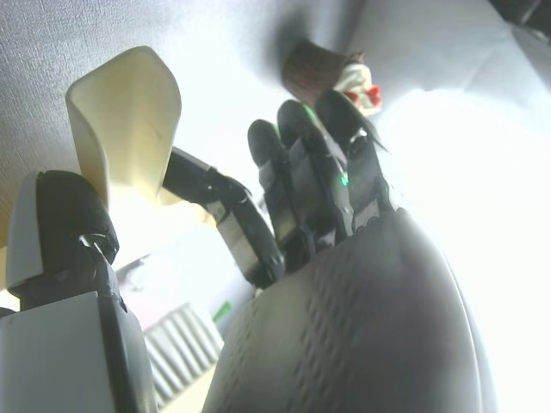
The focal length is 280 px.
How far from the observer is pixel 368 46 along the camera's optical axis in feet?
0.93

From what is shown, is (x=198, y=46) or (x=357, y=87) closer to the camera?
(x=198, y=46)

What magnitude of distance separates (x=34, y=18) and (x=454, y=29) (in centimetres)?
27.9

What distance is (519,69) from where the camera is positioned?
0.22 meters

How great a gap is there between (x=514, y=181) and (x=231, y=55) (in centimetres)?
30.1

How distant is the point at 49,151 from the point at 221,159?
0.14 meters

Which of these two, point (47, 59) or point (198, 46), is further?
point (198, 46)

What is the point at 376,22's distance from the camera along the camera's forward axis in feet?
0.88

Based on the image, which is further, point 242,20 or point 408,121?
point 408,121

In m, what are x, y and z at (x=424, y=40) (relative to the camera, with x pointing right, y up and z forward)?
(0.119, 0.157, 0.249)

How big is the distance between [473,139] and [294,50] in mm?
195

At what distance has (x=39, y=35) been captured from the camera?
103 mm

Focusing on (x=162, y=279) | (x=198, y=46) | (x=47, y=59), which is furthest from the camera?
(x=162, y=279)

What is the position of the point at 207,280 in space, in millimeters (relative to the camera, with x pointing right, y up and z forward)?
(-121, -95, 400)

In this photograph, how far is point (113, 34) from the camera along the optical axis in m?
0.12

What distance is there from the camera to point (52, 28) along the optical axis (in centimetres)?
10.5

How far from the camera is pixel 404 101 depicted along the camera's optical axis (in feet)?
0.95

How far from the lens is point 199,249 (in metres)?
0.33

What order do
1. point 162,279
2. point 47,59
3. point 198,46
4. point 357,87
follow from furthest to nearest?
point 162,279, point 357,87, point 198,46, point 47,59

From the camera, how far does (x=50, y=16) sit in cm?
10.2

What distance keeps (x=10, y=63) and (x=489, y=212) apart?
0.42m

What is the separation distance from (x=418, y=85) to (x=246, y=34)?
178 mm

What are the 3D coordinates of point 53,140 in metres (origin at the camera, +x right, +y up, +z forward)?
(-0.113, 0.035, 0.131)
